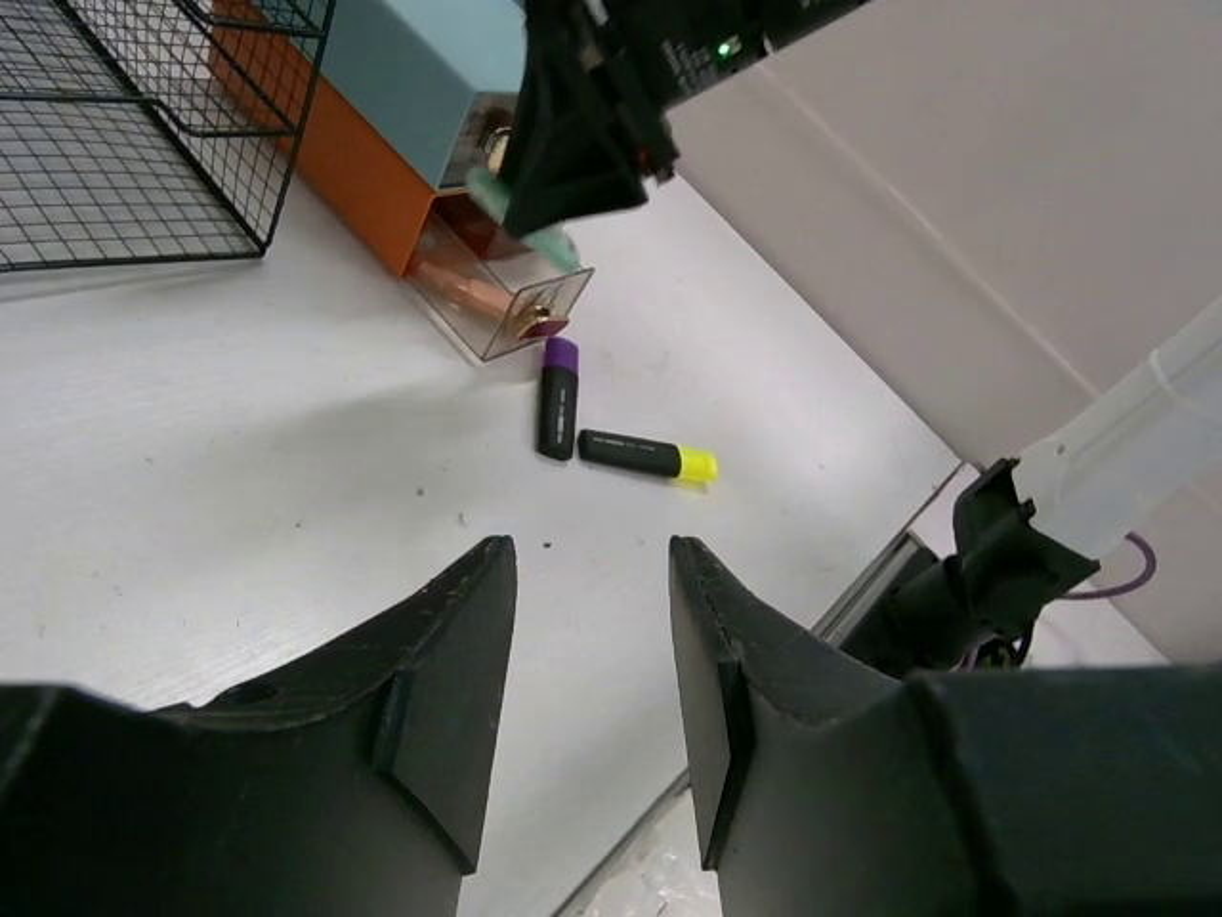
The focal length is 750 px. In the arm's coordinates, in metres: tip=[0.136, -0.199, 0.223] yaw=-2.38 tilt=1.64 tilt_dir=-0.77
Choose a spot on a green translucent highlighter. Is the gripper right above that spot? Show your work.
Green translucent highlighter: at (489, 191)
Where the gripper would land: (337, 859)
Gap right in the picture ≈ -0.024 m, ignoring height (the point only appears right of the landing spot because of the viewpoint)
Gap up in the picture ≈ 0.291 m
Picture right, in the arm's axes = (cos(yaw), sin(yaw)) = (cos(-2.38), sin(-2.38)) = (-0.724, -0.690)
Picture up, in the arm's axes = (-sin(yaw), cos(yaw)) = (0.690, -0.724)
Move = gap right · picture right + gap up · picture up = -0.024 · (-0.724, -0.690) + 0.291 · (0.690, -0.724) = (0.218, -0.194) m
New position = tip + move = (0.136, -0.199) + (0.218, -0.194) = (0.354, -0.393) m
Length of the move = √(0.218² + (-0.194)²) = 0.292 m
Lined up (within 0.02 m)? 0.292 ≥ 0.02, so no
